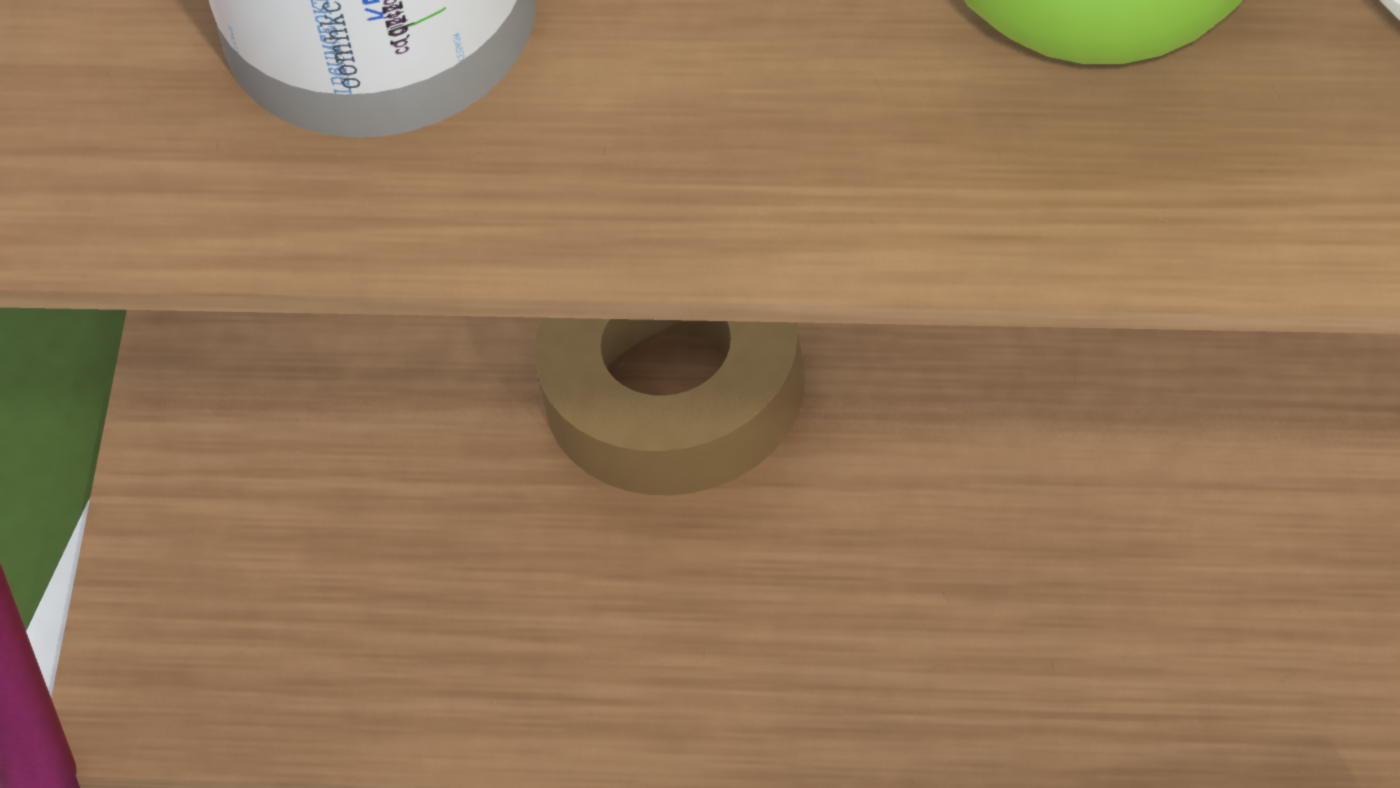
the surface at column 1278, row 166 distance from viewpoint (m): 1.17
the surface at column 410, row 491 distance from viewpoint (m): 1.39
the surface at column 1262, row 657 distance from viewpoint (m): 1.34
the surface at column 158, row 773 distance from viewpoint (m): 1.35
the surface at column 178, row 123 distance from viewpoint (m): 1.21
